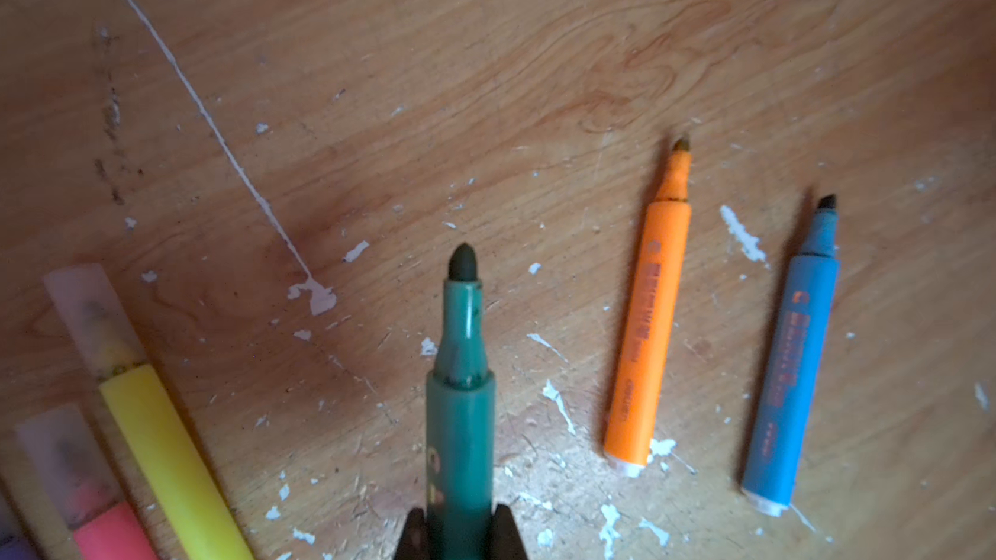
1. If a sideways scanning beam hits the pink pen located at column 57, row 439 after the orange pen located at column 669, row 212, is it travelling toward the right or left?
Left
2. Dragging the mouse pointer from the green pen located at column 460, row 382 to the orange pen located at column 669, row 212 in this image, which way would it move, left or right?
Right
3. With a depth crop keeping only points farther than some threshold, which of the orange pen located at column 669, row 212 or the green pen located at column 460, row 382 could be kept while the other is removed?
The orange pen
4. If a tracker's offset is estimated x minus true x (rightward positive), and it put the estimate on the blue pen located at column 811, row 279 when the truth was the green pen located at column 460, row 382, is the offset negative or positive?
Positive
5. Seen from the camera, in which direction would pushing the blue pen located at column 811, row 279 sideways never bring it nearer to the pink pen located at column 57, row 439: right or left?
Right
